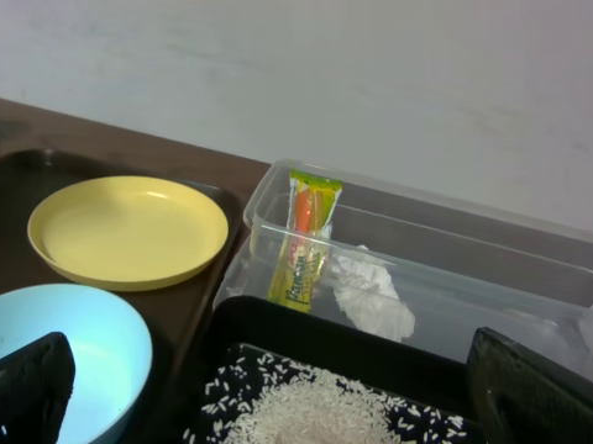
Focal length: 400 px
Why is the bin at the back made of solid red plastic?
It isn't red; it's clear plastic.
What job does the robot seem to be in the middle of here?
It seems to be clearing up a table, sorting dishes and putting trash into a bin.
the white tissue at pixel x=370, y=296 further than 10 cm from cam
Write 1 for yes and 0 for no.
1
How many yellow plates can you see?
Just one.
Does the snack wrapper at pixel x=304, y=241 sit beyond the 74 cm mark from the camera? Write 1 for yes and 0 for no.
0
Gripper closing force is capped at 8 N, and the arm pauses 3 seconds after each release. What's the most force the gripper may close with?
8 N
Judging from the image, how far is the spot at pixel x=592, y=317 from the white tissue at pixel x=370, y=296? (in centimeters)
About 20.2 cm.
